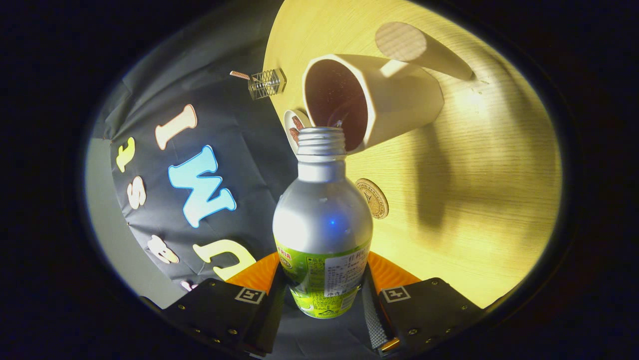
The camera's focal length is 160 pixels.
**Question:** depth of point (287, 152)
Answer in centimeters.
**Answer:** 72.4 centimeters or so.

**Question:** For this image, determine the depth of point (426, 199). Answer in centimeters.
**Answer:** Point (426, 199) sits about 24.1 centimeters away.

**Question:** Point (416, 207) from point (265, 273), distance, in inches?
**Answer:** The distance is about 10.8 inches.

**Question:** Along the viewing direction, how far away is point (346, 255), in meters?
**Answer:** 0.082 meters or so.

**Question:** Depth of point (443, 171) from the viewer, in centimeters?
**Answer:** Maybe 19.0 centimeters.

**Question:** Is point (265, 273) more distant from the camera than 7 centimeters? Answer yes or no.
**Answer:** Yes

